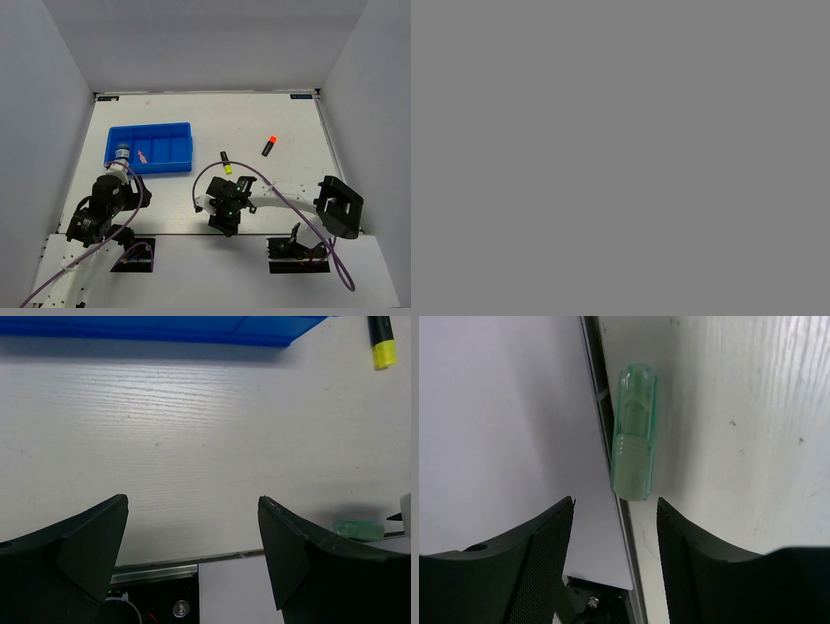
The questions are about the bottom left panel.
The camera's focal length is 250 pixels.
<question>Please estimate how far the yellow-capped highlighter seen at (384, 341) lies ahead of the gripper tips along its pointing axis.
1: 510 mm
2: 943 mm
3: 149 mm
4: 275 mm</question>
<answer>4: 275 mm</answer>
<question>Is the gripper going to be short of the mint stick seen at (358, 530) even after moving 200 mm in the direction it points?
1: Yes
2: No</question>
<answer>2: No</answer>
<question>Which direction and how far sideways to align the fingertips with the yellow-capped highlighter seen at (384, 341)?
1: right by 255 mm
2: left by 255 mm</question>
<answer>1: right by 255 mm</answer>
